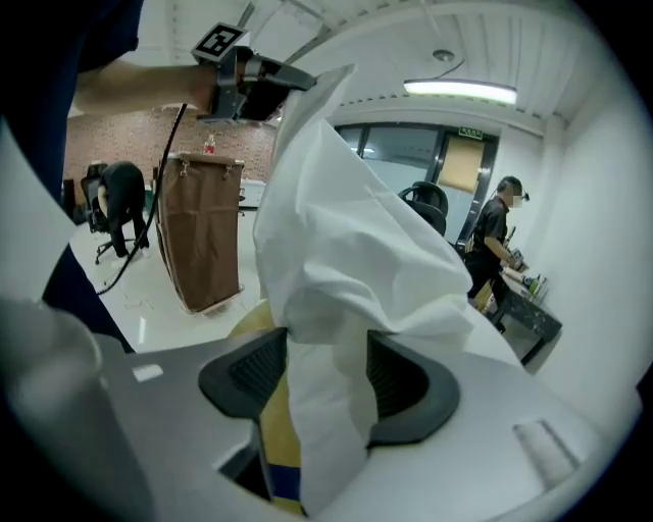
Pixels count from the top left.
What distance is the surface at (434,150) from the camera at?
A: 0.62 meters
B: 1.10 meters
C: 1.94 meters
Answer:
C
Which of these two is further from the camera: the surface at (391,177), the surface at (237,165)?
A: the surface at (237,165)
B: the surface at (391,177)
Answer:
B
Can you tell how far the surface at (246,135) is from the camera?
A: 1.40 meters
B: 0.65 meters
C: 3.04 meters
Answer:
C
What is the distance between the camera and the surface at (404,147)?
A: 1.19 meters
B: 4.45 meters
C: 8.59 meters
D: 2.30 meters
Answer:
D
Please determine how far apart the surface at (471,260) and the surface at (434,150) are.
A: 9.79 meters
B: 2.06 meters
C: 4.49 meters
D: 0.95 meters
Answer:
B
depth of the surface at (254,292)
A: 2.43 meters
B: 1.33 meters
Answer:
B
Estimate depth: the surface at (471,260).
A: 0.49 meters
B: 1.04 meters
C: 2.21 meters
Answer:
B
